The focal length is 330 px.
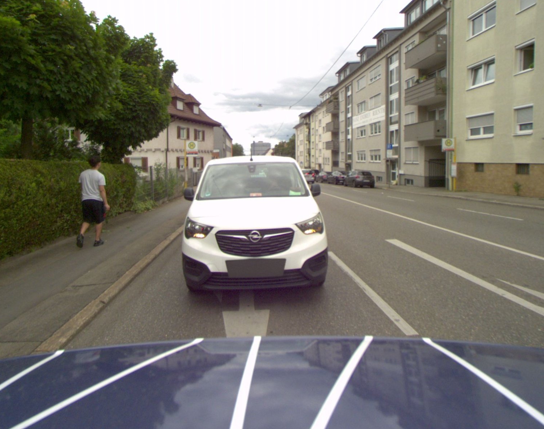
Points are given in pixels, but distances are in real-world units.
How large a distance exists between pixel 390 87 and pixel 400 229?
25077 millimetres

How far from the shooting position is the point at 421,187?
2527 centimetres

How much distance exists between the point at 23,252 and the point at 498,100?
2059cm

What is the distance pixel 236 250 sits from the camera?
3554mm

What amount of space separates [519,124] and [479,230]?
36.2 ft

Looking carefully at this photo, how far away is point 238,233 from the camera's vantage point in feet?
12.0

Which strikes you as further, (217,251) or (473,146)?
(473,146)

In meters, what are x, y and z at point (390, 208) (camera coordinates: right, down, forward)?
(4.60, -0.29, 13.13)

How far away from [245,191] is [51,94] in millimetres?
3682

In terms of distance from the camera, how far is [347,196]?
18618 millimetres

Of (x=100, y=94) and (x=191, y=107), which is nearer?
(x=100, y=94)

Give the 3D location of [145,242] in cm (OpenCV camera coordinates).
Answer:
(-289, 60, 752)

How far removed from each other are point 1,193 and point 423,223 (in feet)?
32.0

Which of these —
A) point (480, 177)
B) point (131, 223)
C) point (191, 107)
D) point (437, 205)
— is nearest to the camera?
point (131, 223)

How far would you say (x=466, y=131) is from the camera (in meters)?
19.5

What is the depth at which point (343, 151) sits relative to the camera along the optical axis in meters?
44.7

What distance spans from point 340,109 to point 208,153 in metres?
20.5

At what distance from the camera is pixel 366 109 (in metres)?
35.1

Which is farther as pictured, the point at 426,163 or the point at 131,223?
the point at 426,163

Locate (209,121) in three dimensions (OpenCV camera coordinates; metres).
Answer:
(-6.69, -9.90, 33.81)

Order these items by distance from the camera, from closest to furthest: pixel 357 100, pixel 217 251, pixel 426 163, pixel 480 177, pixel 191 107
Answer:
pixel 217 251 < pixel 480 177 < pixel 426 163 < pixel 191 107 < pixel 357 100

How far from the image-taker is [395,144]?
96.2 ft

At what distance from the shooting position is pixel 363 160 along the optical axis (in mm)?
37583
